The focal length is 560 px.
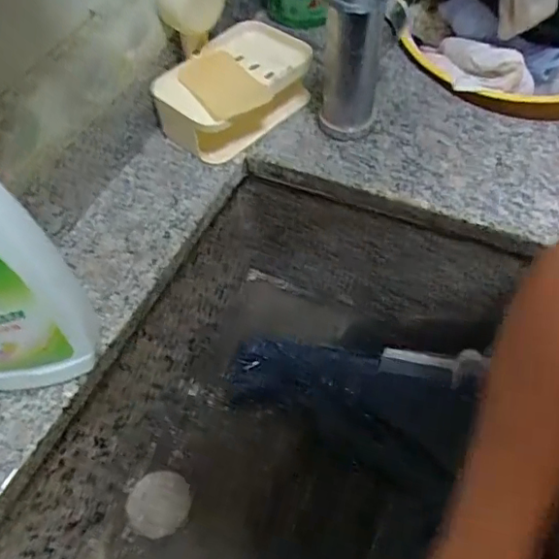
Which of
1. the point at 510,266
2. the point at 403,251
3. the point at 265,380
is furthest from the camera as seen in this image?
the point at 265,380

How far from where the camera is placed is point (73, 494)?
0.432m

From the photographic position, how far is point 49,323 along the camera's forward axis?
32.3 cm

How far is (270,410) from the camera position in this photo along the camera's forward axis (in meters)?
0.551

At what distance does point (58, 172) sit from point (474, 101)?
0.372 m

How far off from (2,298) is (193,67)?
0.937 ft

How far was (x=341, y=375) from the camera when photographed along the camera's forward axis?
55.2 cm

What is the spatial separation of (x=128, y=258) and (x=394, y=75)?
0.313 metres

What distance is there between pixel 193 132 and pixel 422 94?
0.728 feet

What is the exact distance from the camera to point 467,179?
47.0 centimetres

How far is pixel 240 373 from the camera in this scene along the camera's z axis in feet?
1.868

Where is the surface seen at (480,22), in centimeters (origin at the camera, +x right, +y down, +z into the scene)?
(19.8, -25.2, 55.1)

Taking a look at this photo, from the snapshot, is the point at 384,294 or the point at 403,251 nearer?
the point at 403,251

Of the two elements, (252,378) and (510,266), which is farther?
(252,378)

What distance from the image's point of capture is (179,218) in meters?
0.452

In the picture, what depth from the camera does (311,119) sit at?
1.687ft

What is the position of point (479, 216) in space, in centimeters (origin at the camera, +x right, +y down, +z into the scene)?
(15.9, -5.0, 44.4)

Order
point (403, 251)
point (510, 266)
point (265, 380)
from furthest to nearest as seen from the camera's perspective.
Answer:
point (265, 380), point (403, 251), point (510, 266)

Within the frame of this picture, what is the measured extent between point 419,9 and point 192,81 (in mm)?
279

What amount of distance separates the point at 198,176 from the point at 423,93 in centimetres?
22.8

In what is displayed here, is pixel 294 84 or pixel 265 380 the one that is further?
pixel 265 380

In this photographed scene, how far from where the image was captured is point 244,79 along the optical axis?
48.0cm

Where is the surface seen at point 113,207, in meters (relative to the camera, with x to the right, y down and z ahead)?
(-0.137, -0.060, 0.463)
